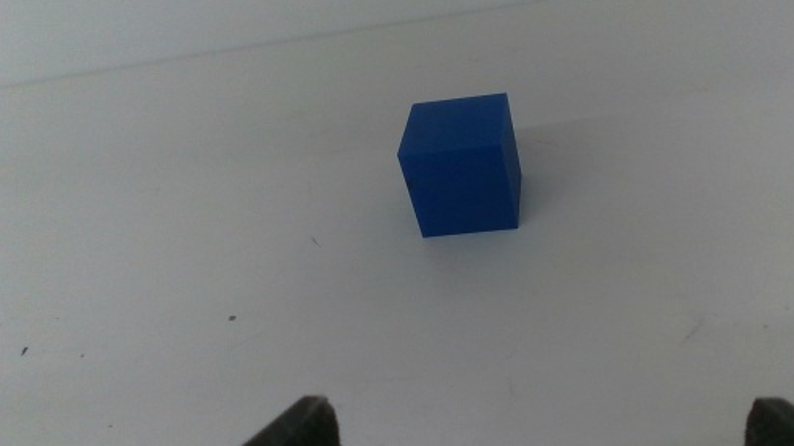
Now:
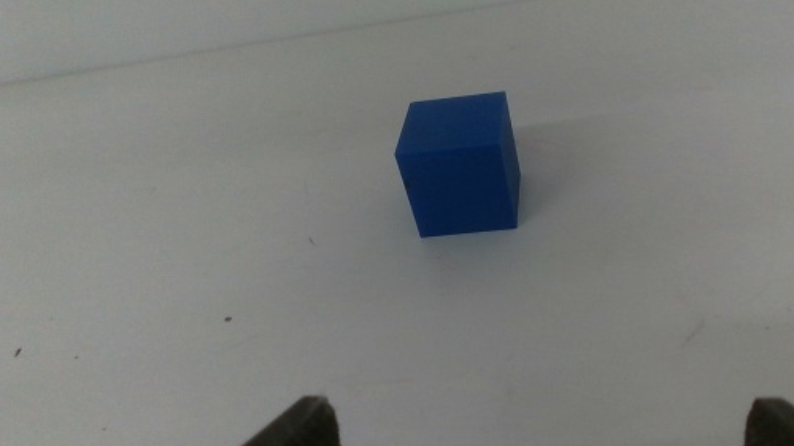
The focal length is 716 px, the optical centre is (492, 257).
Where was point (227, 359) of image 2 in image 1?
[231, 358]
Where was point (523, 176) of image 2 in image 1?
[524, 177]
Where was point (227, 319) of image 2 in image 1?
[231, 318]
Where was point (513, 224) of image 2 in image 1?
[515, 224]
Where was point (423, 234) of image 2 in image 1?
[425, 234]
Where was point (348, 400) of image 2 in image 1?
[350, 398]
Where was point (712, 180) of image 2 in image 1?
[712, 181]
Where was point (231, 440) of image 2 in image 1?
[235, 438]
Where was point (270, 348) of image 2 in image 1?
[274, 347]
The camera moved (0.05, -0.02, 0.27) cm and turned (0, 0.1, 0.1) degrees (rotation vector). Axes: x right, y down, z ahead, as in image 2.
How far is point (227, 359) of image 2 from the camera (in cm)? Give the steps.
In image 1: (231, 358)
Lens distortion: small
With the camera's turn undone = (231, 358) rotated by (0, -0.1, -0.1) degrees = (230, 359)
Shift in x = 230 - 227 = 3 px, too small to triangulate
Depth: about 32.1 cm
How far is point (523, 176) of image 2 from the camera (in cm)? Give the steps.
In image 1: (524, 177)
Lens distortion: small
With the camera's turn undone = (524, 177) rotated by (0, -0.1, -0.1) degrees = (523, 177)
Shift in y = 177 - 176 = 1 px, too small to triangulate
Depth: about 39.5 cm
